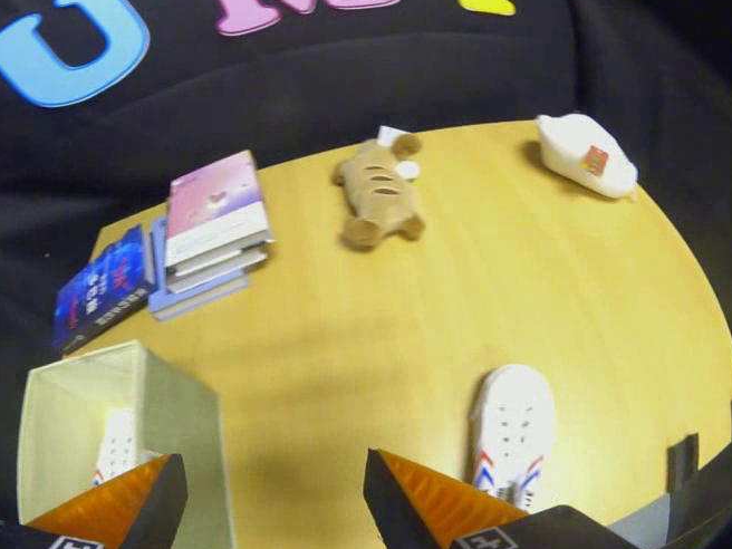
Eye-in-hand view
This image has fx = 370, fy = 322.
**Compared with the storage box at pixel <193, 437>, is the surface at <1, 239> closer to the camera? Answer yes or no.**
No

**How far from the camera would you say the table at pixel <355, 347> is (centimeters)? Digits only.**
45.1

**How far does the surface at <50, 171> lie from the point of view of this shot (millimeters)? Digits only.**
589

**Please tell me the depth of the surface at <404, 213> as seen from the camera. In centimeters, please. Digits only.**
51.6

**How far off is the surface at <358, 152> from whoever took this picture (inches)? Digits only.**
24.9

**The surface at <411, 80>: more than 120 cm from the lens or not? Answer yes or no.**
No

